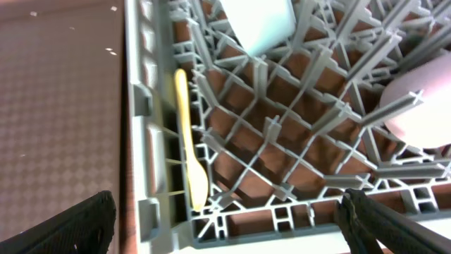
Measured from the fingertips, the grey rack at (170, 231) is 4.9in away.
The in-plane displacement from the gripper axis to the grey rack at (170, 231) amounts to 1.8in to the left and 3.7in down.
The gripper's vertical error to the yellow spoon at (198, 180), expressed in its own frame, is 3.4in down.
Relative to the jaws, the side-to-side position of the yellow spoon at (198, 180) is 1.1in to the left.
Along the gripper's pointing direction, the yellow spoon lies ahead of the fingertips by 5.1in.
